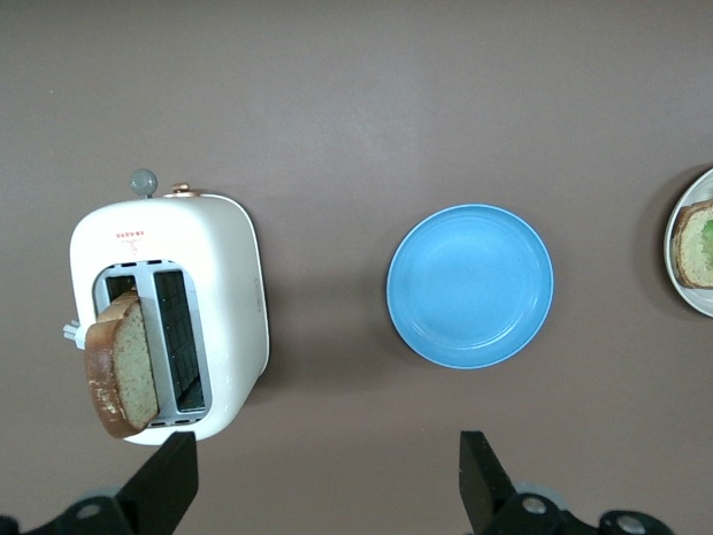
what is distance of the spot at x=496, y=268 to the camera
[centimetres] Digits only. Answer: 53.9
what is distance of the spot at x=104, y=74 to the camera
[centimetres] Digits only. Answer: 50.2
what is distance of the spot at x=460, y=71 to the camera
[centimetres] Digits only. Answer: 51.0
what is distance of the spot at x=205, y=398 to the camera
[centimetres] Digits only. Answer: 39.4
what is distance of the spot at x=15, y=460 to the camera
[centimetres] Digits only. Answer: 57.3
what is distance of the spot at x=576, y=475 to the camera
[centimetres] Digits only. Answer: 59.1
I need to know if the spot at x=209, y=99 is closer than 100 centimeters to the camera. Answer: yep
